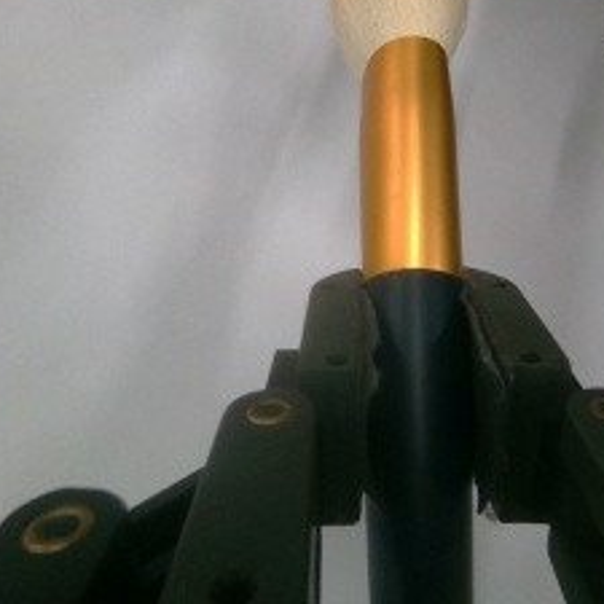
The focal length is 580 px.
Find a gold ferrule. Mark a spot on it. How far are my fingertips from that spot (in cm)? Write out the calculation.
Where the fingertips would meet: pixel (404, 320), depth ≈ 11.4 cm
Gold ferrule: pixel (412, 221), depth ≈ 8.3 cm
Ahead = object depth - fingertip depth = 8.3 - 11.4 = -3.1 cm
Right of the fingertips ≈ -0.1 cm
Down from the fingertips ≈ -1.6 cm
Straight-line distance = √(ahead² + right² + down²) = √((-3.1)² + (-0.1)² + (-1.6)²) = 3.5 cm
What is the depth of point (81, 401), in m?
0.138
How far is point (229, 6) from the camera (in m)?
0.193
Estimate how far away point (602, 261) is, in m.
0.181
